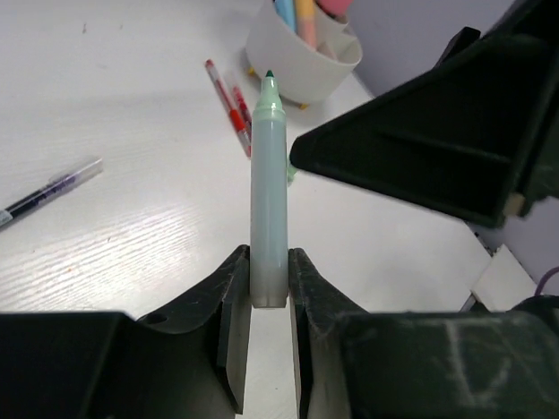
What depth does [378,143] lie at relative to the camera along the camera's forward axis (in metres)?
0.132

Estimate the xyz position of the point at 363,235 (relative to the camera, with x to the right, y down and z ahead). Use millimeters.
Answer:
(107, 34, 446)

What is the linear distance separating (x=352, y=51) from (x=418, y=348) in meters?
0.536

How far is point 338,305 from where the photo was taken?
0.080m

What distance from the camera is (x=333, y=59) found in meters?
0.456

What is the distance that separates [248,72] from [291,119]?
0.291 ft

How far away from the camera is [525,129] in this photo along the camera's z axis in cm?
11.6

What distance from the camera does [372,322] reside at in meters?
0.033

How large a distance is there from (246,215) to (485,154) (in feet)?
0.870

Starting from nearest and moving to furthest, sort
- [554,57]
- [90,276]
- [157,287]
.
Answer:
[554,57] → [90,276] → [157,287]

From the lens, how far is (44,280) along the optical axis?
24.0 centimetres

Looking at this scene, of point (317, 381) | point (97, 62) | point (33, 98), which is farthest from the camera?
point (97, 62)

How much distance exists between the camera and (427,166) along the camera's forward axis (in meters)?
0.130

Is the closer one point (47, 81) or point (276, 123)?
point (276, 123)

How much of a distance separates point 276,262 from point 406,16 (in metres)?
0.674

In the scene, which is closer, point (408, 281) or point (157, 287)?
point (157, 287)

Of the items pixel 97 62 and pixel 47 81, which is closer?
pixel 47 81

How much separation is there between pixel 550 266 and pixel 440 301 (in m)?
0.292

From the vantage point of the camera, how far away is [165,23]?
0.454 metres

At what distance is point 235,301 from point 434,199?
8.5 cm

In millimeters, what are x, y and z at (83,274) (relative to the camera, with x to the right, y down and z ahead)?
(-143, 47, 255)

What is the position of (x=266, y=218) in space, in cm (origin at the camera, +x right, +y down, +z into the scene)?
(-0.5, 0.3, 12.8)

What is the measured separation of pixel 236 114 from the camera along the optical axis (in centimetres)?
42.6
